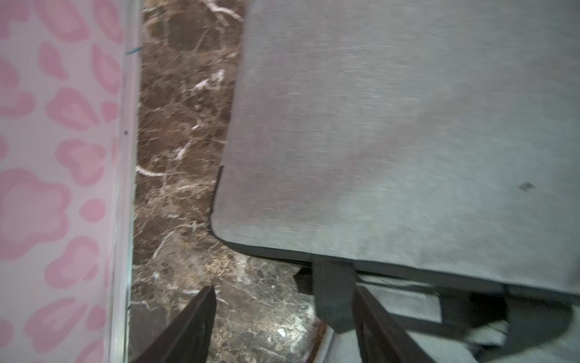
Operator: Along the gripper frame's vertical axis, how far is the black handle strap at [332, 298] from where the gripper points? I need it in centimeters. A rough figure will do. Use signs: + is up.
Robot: -6
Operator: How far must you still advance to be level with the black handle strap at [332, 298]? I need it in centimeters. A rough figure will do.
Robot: 4
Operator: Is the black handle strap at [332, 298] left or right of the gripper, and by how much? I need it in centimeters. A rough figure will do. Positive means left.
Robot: -4
